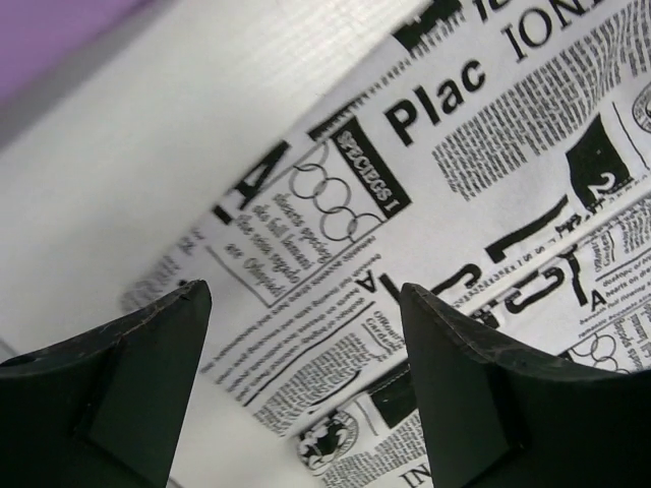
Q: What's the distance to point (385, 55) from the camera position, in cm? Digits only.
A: 18.6
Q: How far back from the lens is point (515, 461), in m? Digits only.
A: 0.068
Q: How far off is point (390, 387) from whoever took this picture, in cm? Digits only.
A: 25.1
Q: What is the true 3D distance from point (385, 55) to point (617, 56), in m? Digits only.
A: 0.121
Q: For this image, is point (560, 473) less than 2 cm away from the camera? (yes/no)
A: no
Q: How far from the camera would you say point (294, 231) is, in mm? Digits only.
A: 209
